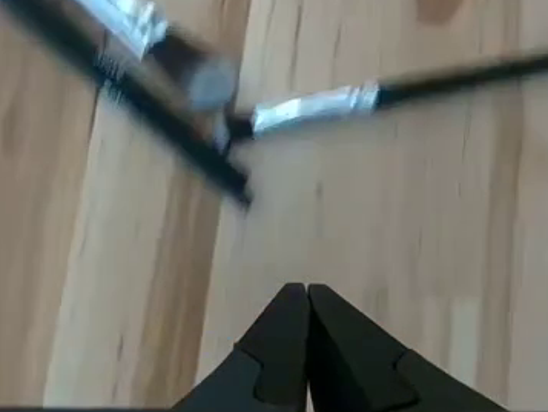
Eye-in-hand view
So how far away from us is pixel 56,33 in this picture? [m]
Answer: From where the picture was taken, pixel 56,33 is about 0.159 m away.
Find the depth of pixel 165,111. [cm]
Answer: In this image, the depth of pixel 165,111 is roughly 15.9 cm.
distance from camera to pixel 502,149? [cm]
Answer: The estimated depth of pixel 502,149 from the camera is 17.0 cm.
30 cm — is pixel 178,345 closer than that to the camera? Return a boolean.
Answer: True
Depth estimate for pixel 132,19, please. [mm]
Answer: The depth of pixel 132,19 is 158 mm.
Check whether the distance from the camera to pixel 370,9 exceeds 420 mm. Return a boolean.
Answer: False
